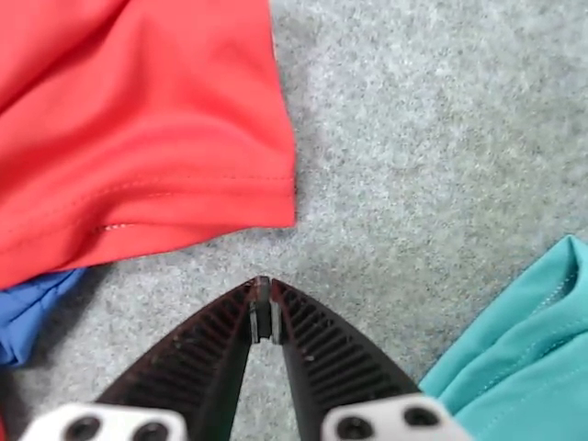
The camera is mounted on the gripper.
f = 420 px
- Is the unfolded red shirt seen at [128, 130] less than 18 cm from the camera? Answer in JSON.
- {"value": true}
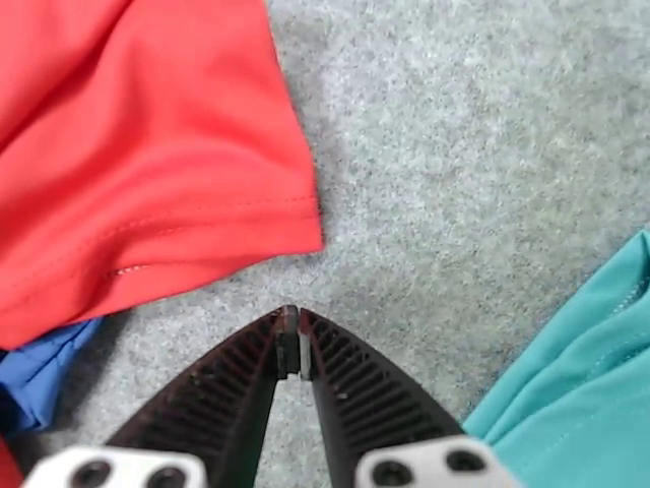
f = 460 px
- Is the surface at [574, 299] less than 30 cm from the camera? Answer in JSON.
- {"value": true}
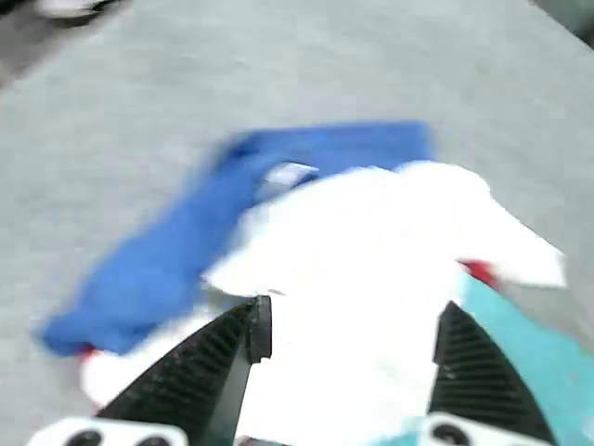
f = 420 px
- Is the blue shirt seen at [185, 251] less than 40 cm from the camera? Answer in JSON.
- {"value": true}
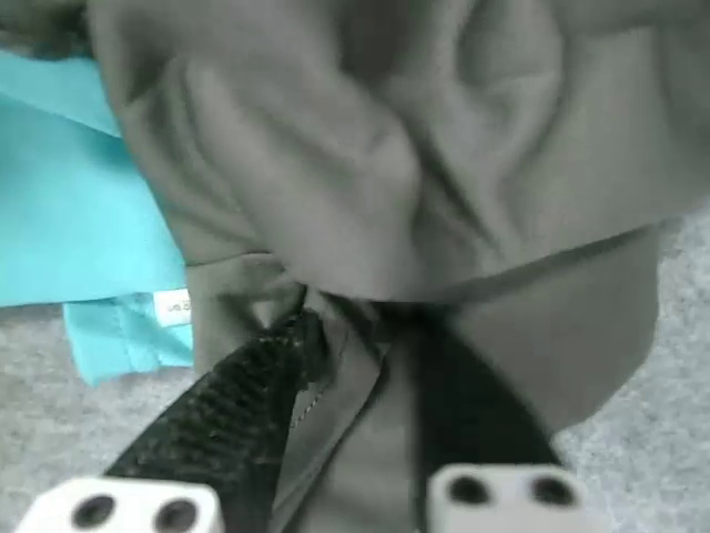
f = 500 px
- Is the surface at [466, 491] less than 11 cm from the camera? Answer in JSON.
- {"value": true}
